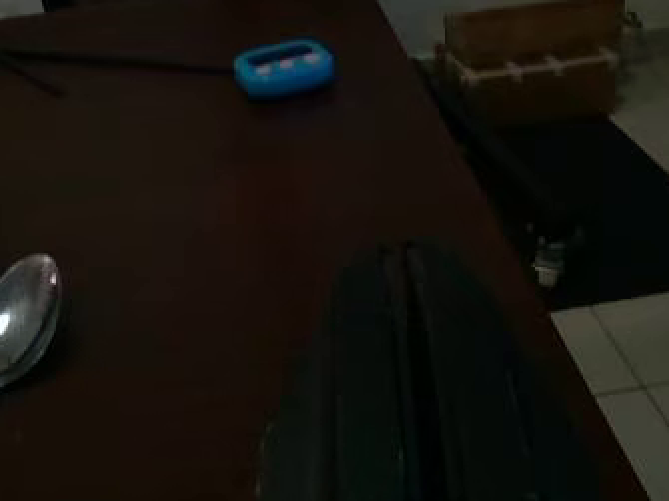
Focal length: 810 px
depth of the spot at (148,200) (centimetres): 45.2
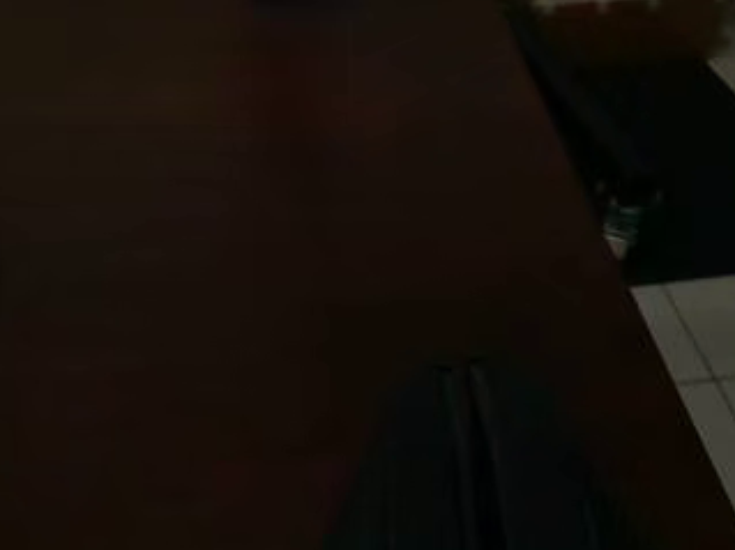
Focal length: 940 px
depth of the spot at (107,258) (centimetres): 30.9
